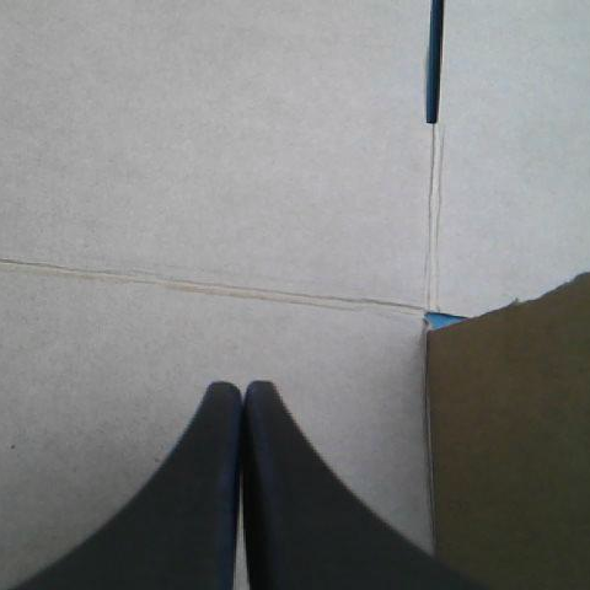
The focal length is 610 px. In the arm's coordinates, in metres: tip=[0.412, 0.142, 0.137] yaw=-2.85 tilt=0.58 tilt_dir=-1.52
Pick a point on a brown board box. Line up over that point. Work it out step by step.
Brown board box: at (526, 377)
Going straight down, the gripper lands at: (206, 414)
Error right in the picture ~ 0.069 m
Error up in the picture ~ 0.012 m
Picture right, in the arm's axes = (cos(yaw), sin(yaw)) = (cos(-2.85), sin(-2.85)) = (-0.958, -0.287)
Picture up, in the arm's axes = (-sin(yaw), cos(yaw)) = (0.287, -0.958)
Move = error right * picture right + error up * picture up = 0.069 * (-0.958, -0.287) + 0.012 * (0.287, -0.958) = (-0.063, -0.031) m
Goal = tip + move = (0.412, 0.142) + (-0.063, -0.031) = (0.349, 0.111) m
Length of the move = sqrt((-0.063)**2 + (-0.031)**2) = 0.070 m
Lined up already (within 0.02 m)? 0.070 >= 0.02, so no
